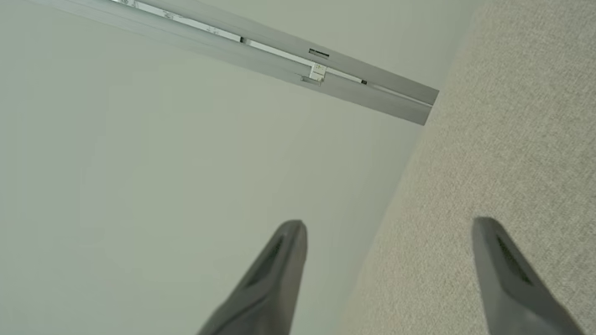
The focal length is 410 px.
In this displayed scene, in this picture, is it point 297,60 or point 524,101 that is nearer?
point 524,101

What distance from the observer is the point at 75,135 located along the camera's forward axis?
2.596 feet

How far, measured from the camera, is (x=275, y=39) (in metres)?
0.664

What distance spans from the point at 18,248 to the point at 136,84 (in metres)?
0.459

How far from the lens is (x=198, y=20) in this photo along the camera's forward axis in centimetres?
68.1

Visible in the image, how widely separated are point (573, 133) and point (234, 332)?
0.198 meters

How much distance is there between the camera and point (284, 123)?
0.719 metres

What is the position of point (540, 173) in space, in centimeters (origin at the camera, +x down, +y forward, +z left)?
(0.3, 20.9, -13.2)

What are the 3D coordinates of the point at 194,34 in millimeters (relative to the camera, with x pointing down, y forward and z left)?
(-203, 687, 156)

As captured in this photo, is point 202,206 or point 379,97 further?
point 202,206

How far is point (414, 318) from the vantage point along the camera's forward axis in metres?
0.308

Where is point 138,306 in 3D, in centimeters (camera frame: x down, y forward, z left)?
(30.3, 94.1, 34.0)

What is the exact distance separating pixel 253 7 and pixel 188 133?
0.791 feet

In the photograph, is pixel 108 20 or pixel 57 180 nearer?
pixel 108 20

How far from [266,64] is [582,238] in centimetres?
57.6

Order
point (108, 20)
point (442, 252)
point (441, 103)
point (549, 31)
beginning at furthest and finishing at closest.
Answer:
point (108, 20)
point (441, 103)
point (442, 252)
point (549, 31)

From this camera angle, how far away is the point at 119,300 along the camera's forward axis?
938 mm

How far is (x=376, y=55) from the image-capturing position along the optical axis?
2.119ft

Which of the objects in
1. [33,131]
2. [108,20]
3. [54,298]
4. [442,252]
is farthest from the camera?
[54,298]

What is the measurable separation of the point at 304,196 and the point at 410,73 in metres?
0.291

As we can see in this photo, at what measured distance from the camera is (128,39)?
2.317 ft

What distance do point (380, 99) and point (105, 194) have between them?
538mm

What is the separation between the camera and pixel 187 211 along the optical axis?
82.1 centimetres
